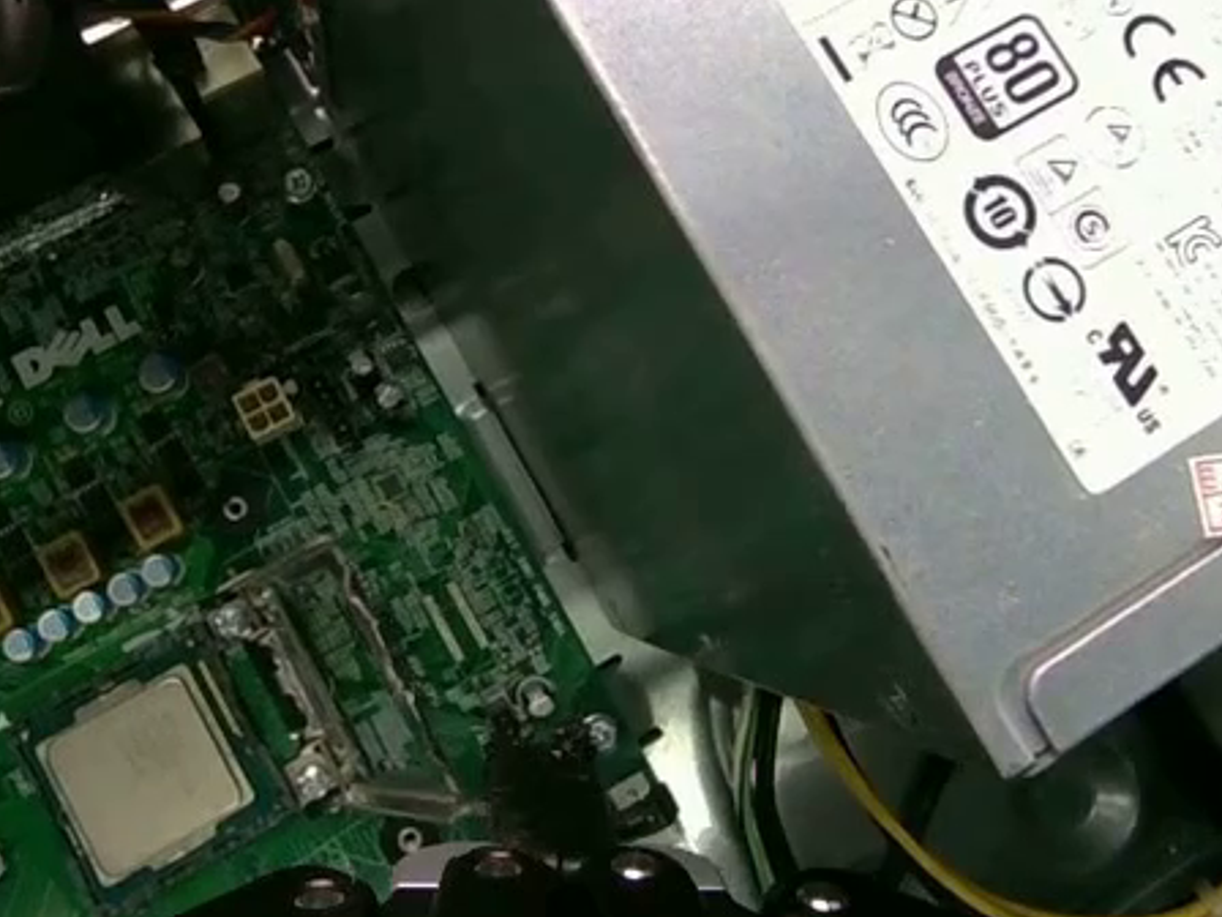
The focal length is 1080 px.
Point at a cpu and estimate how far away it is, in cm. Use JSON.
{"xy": [148, 770], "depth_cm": 20.9}
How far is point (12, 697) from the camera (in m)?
0.215
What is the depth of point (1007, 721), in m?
0.089
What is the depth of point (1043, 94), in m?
0.098
